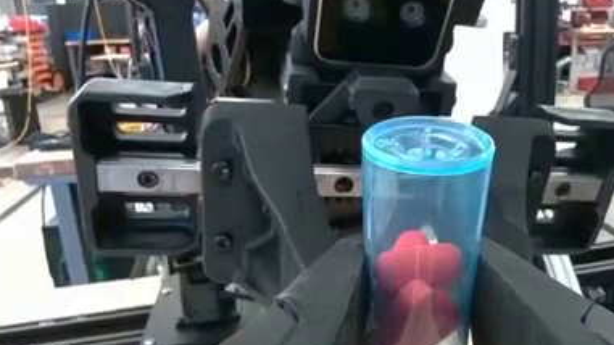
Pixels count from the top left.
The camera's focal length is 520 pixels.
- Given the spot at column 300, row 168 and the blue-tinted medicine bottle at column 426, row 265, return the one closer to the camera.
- The blue-tinted medicine bottle at column 426, row 265
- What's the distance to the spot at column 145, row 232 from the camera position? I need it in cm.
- Roughly 18.6 cm
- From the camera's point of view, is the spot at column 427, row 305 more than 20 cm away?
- No
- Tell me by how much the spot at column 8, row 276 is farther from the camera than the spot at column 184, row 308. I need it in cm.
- Roughly 222.6 cm
